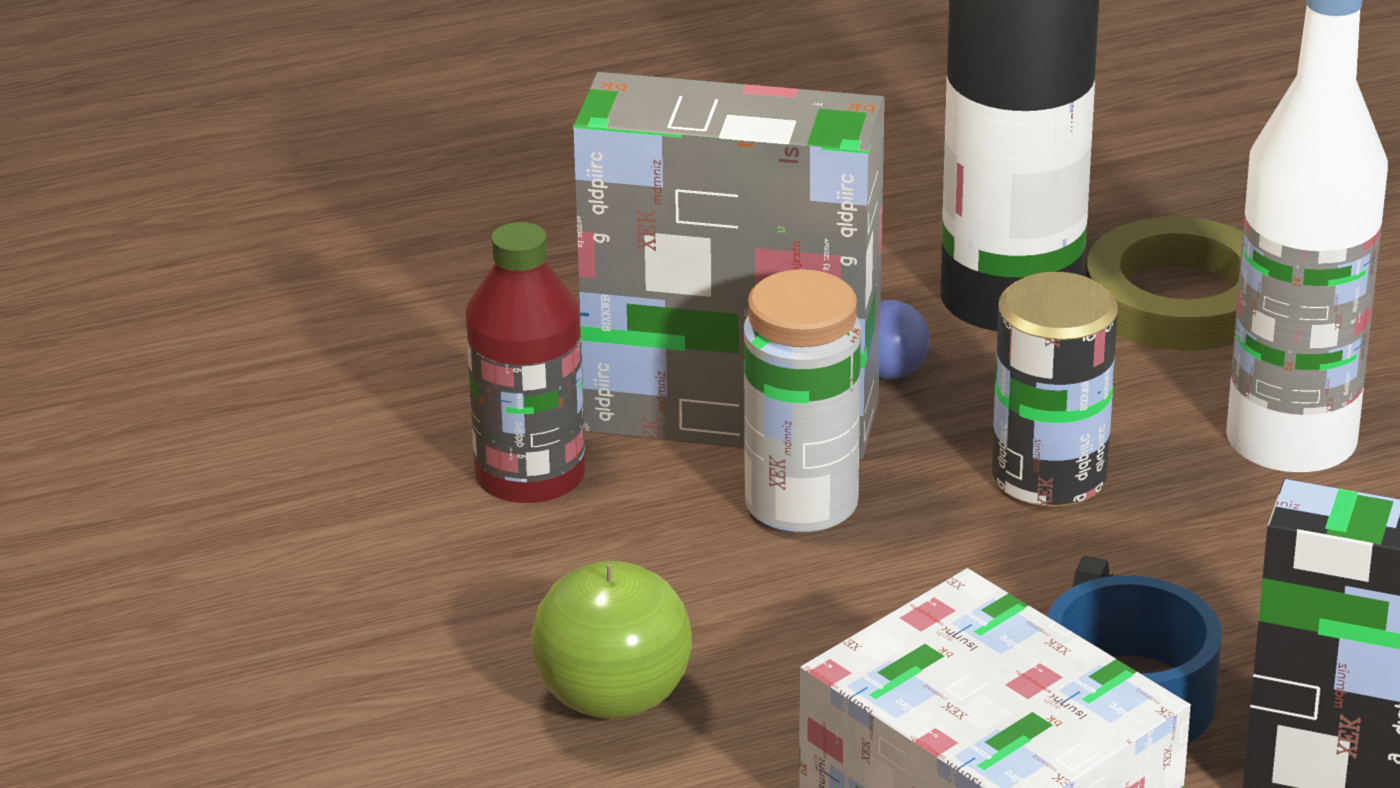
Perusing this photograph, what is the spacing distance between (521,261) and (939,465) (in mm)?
280

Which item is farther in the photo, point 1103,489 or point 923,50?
point 923,50

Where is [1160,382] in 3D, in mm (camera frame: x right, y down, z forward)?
(275, -7, 2183)

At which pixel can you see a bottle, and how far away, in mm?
(525,373), 2038 mm

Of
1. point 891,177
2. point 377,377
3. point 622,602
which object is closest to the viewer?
point 622,602

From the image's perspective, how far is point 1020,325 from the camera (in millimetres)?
2018

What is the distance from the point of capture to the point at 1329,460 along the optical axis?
210.5 cm

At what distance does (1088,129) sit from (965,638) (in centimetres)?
46.3

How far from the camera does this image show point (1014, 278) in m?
2.207

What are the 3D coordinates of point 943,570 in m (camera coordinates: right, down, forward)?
(0.135, 0.098, 2.032)

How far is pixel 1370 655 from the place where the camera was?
5.861ft

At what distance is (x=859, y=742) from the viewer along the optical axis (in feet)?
5.884

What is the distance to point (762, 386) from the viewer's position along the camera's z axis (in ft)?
6.589

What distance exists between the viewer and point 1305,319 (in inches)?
80.57

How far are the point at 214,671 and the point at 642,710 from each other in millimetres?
238

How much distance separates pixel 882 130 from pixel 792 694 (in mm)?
333

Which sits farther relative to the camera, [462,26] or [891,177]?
[462,26]

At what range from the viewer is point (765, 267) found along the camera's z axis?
2.058m
